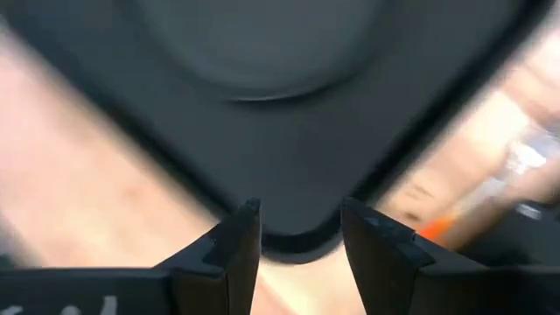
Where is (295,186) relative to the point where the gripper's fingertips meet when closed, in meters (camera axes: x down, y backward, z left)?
(0.007, -0.159, -0.006)

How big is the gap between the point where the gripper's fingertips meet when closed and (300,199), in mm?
160

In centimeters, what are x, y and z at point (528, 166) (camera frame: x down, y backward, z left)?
(0.6, -23.6, -21.1)

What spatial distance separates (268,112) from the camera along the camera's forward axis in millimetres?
267

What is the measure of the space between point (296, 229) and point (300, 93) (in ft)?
0.420

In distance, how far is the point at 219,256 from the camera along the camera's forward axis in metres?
0.062

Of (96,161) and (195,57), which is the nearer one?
(195,57)

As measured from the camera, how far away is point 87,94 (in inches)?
11.55

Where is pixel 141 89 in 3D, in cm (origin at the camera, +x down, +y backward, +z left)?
(-7.1, -28.6, 13.8)

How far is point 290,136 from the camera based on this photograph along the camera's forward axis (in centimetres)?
26.5

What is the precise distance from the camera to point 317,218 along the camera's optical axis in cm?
26.5

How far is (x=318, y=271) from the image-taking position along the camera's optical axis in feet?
0.891

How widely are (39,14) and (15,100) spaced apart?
99mm

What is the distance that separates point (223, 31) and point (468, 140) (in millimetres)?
238

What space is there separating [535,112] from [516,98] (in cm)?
1.9

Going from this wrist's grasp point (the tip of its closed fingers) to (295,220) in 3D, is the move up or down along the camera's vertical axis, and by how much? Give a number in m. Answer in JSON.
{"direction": "down", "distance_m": 0.039}

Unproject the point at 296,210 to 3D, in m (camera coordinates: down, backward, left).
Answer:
(0.048, -0.269, -0.017)

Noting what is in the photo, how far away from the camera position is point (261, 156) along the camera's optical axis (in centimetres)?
27.1

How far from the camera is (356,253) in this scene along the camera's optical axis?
0.300ft

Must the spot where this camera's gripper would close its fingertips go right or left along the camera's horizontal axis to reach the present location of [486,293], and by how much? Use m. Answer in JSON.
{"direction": "right", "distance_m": 0.021}

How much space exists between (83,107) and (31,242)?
17.5cm

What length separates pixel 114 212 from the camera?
0.307 metres

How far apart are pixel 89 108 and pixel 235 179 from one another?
0.178 metres

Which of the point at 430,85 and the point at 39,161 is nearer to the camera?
the point at 430,85

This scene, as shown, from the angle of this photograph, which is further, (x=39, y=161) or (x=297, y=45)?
(x=39, y=161)
